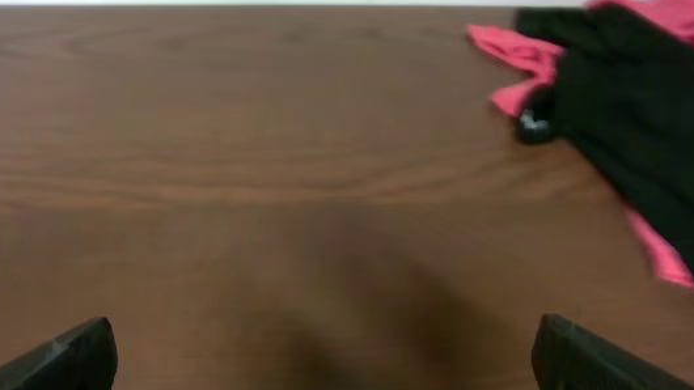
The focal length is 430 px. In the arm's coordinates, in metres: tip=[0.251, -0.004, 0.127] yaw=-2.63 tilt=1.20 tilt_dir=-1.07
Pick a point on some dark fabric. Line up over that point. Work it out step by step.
Dark fabric: pixel (646, 110)
Spot straight below the gripper: below the image
Offset right in the image: about 0.266 m
Offset up in the image: about 0.249 m
Image right, in the arm's axes = (cos(yaw), sin(yaw)) = (cos(-2.63), sin(-2.63)) = (-0.872, -0.490)
Image up, in the arm's axes = (-sin(yaw), cos(yaw)) = (0.490, -0.872)
Move = offset right * image right + offset up * image up = 0.266 * (-0.872, -0.490) + 0.249 * (0.490, -0.872) = (-0.110, -0.347) m
New position = tip + move = (0.251, -0.004) + (-0.110, -0.347) = (0.141, -0.351) m
Distance to move = sqrt((-0.110)^2 + (-0.347)^2) = 0.364 m
Lined up before moving (within 0.02 m)? 0.364 >= 0.02, so no
